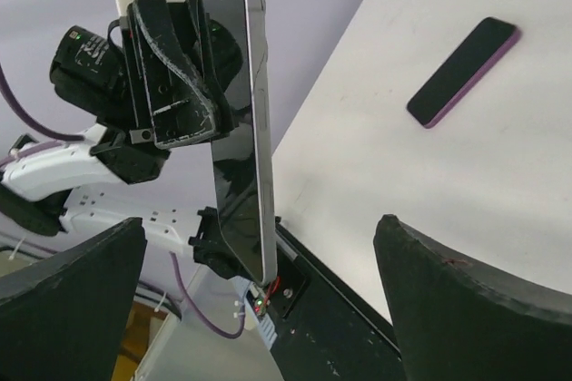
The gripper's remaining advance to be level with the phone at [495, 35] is 0.334 m.
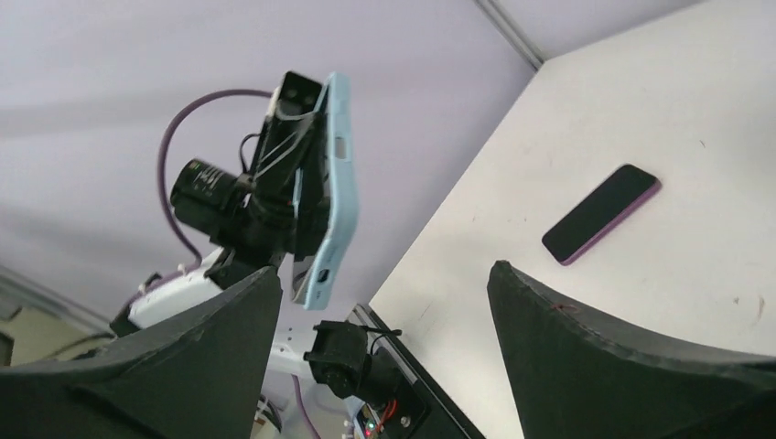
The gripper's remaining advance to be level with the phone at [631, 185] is 0.257 m.
